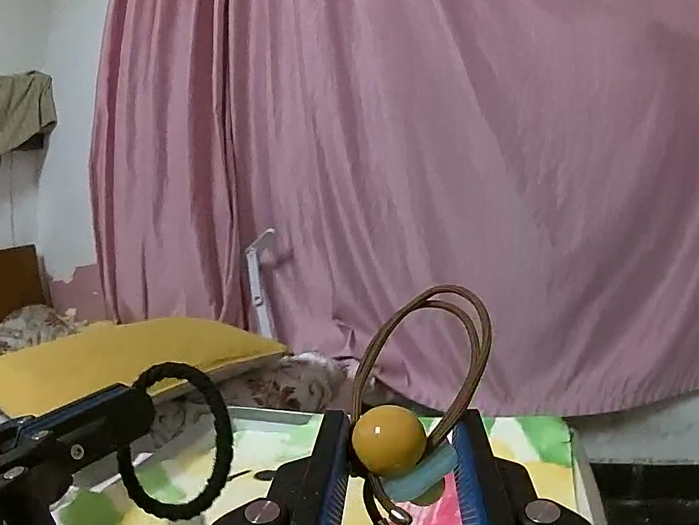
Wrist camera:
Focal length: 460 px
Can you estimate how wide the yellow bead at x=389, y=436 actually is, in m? 0.018 m
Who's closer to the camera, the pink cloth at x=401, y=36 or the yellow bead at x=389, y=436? The yellow bead
